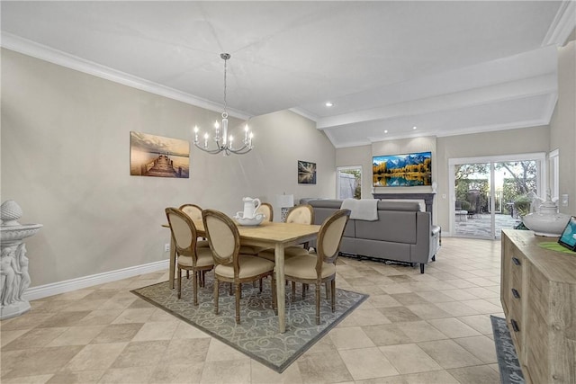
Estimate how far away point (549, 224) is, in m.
1.858
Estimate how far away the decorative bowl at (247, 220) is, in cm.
288.7
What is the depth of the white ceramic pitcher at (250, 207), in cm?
293.0
